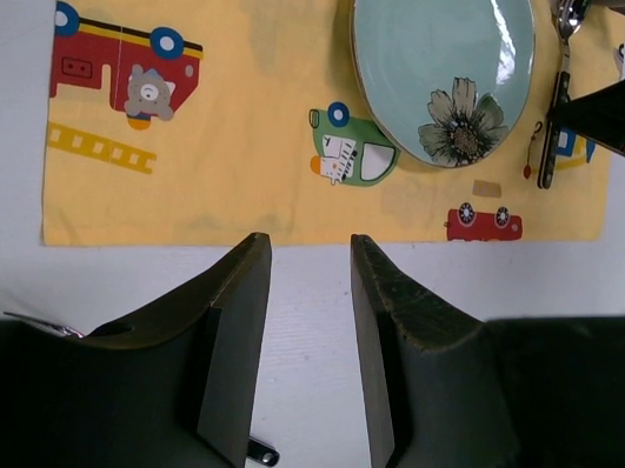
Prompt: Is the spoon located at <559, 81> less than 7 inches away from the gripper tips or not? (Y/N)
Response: N.

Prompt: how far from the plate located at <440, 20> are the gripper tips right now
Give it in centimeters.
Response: 28

